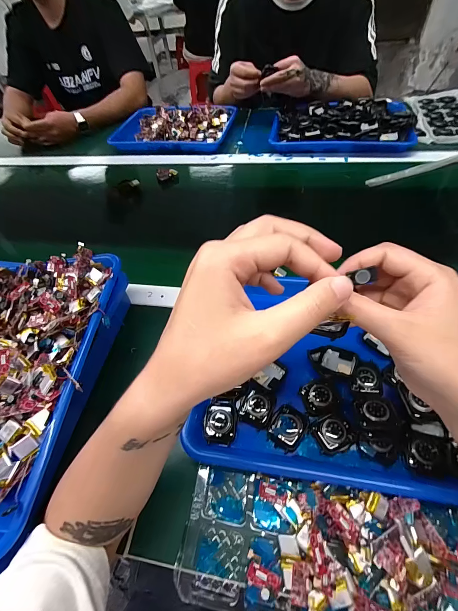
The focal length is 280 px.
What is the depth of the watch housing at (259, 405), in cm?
32.7
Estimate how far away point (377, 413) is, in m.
0.292
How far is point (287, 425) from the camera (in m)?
0.304
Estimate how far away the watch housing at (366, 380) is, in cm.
32.7
